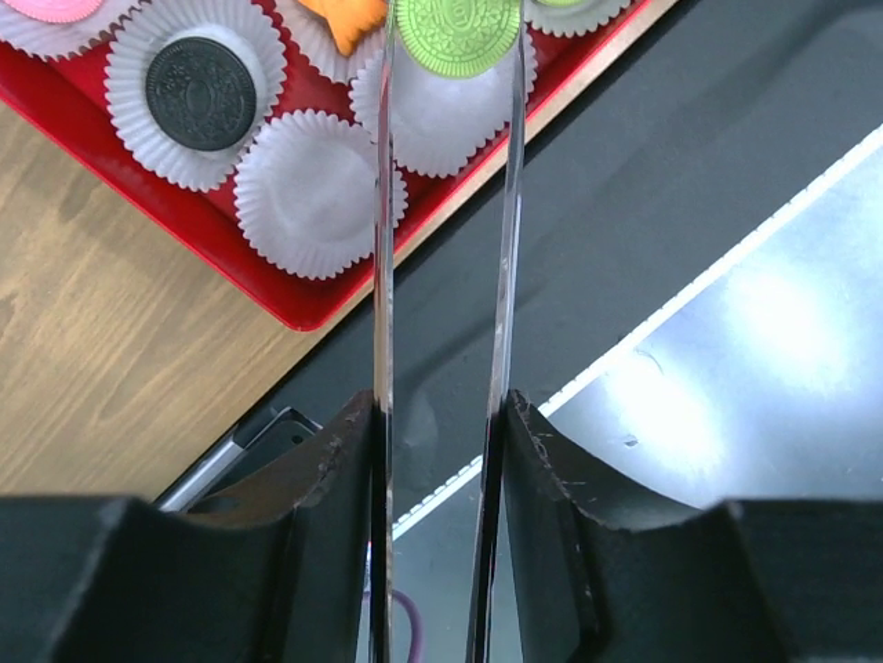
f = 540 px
**Question:** Could you estimate how far the black cookie at (202, 91) is from the camera, in inches? Digits only.
**Answer:** 9.2

**Question:** How distant is the white paper cup at (442, 118) from the gripper fingertips, in inches? Digits only.
**Answer:** 6.2

**Question:** What direction, left or right, puts the gripper in line with the black cookie at (202, 91)?
**Answer:** left

